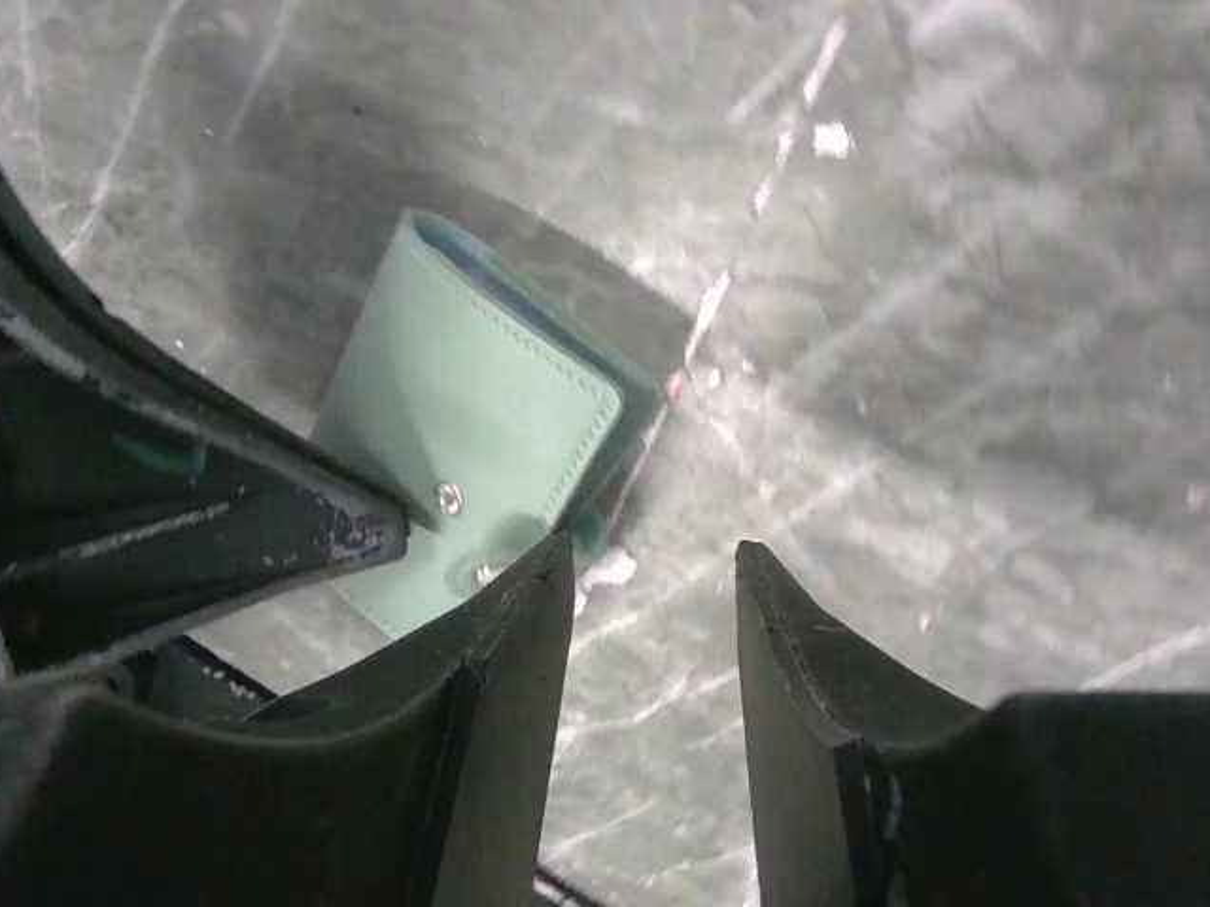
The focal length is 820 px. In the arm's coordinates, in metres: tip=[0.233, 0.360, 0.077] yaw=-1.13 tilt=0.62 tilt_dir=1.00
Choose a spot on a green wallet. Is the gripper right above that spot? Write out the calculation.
Green wallet: pixel (492, 410)
Where the gripper would land: (751, 439)
Offset right in the image ~ -0.053 m
Offset up in the image ~ 0.011 m
Image right, in the arm's axes = (cos(yaw), sin(yaw)) = (cos(-1.13), sin(-1.13)) = (0.427, -0.904)
Image up, in the arm's axes = (-sin(yaw), cos(yaw)) = (0.904, 0.427)
Move = offset right * image right + offset up * image up = -0.053 * (0.427, -0.904) + 0.011 * (0.904, 0.427) = (-0.013, 0.053) m
Target = tip + move = (0.233, 0.360) + (-0.013, 0.053) = (0.220, 0.413) m
Length of the move = sqrt((-0.013)**2 + 0.053**2) = 0.055 m
Lined up (within 0.02 m)? 0.055 >= 0.02, so no
